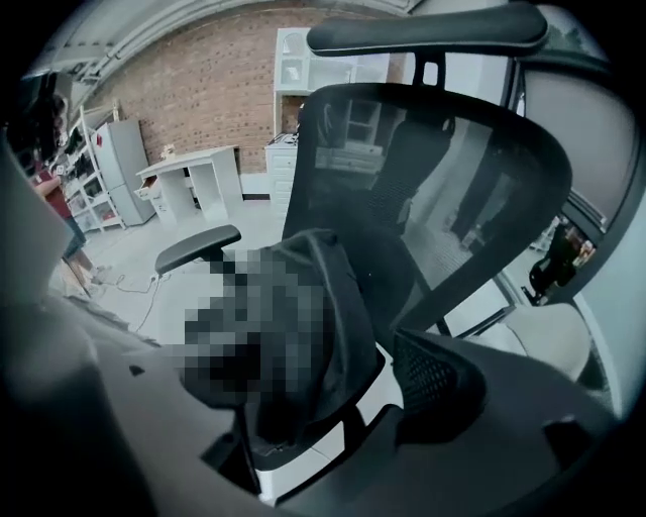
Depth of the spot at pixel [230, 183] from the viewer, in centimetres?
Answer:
148.1 centimetres.
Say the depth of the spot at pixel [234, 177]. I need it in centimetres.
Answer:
154.7 centimetres.
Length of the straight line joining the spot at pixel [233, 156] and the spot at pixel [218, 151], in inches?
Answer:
12.4 inches.
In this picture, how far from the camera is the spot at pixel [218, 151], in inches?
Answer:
44.5 inches.
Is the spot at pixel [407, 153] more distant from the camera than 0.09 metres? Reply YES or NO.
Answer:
YES.
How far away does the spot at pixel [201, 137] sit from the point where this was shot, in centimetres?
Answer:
128.2 centimetres.
